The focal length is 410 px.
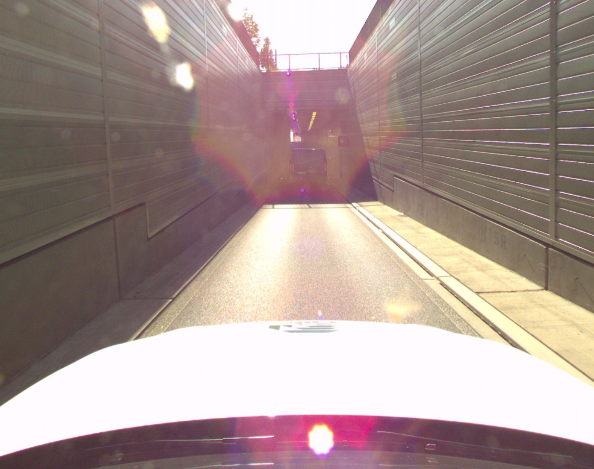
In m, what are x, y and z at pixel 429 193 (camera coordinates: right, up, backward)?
(2.88, 0.91, -9.03)

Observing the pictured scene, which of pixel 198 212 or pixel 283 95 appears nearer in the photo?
pixel 198 212

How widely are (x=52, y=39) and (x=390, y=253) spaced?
560 centimetres

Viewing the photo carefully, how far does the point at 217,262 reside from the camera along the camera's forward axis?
21.8 feet

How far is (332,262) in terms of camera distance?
6.47 meters

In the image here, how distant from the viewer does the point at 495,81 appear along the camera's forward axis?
5.52 metres

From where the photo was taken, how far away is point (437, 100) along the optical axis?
793cm

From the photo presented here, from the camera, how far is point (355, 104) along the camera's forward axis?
65.4 feet

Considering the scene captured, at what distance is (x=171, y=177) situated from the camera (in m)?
6.62

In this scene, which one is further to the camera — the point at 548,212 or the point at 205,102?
the point at 205,102

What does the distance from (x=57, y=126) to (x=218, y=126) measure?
725cm

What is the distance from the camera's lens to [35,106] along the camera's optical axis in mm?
3223

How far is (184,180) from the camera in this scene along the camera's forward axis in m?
7.40

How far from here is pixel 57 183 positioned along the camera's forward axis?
357cm

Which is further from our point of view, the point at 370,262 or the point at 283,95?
the point at 283,95

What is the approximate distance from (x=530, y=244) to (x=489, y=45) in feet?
9.07

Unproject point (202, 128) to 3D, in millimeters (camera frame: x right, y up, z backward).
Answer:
(-2056, 2285, -8783)

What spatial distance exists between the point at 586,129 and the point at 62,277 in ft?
16.3

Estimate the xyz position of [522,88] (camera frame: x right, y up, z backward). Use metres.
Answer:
(2.77, 1.77, -4.86)

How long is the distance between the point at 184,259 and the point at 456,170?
4.90 metres

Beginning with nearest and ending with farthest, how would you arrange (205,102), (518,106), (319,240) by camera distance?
(518,106), (319,240), (205,102)

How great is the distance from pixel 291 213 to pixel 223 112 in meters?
3.55

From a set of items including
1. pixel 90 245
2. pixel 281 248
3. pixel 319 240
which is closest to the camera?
pixel 90 245
